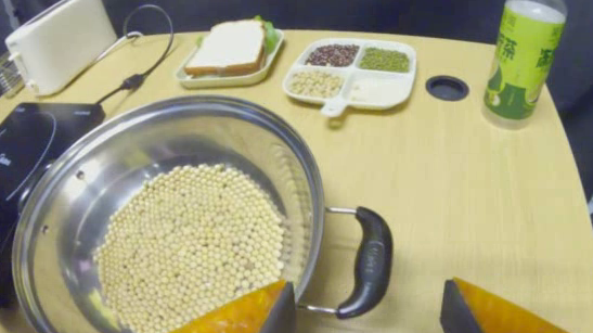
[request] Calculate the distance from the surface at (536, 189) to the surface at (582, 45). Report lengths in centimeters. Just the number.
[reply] 48.0
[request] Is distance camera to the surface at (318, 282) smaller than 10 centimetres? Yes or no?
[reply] no
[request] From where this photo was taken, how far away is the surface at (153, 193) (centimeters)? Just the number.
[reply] 34.2
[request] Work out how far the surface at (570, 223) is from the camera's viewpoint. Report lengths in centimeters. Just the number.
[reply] 24.3
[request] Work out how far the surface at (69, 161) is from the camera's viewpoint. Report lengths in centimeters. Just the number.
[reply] 31.2
